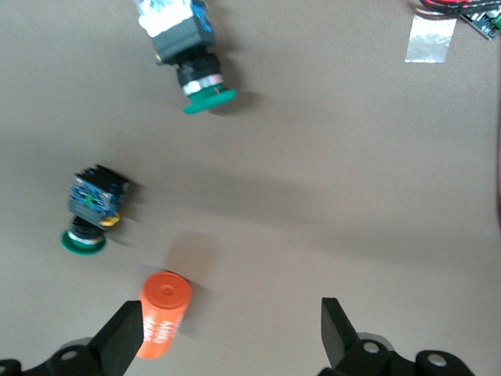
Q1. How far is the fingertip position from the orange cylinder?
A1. 145mm

